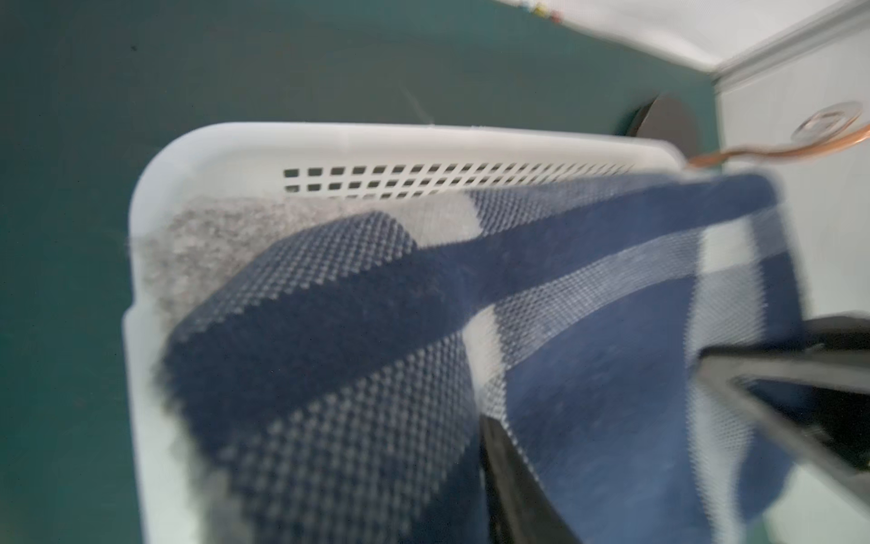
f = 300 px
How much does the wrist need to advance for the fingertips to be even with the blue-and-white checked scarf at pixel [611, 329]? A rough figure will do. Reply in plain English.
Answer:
In the pointing direction, the distance still to close between the jaws and the blue-and-white checked scarf at pixel [611, 329] is 4 centimeters.
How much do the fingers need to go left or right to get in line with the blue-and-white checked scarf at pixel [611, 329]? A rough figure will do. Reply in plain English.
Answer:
Centering the tool tip on the blue-and-white checked scarf at pixel [611, 329] calls for a sideways translation of 8 centimeters right.
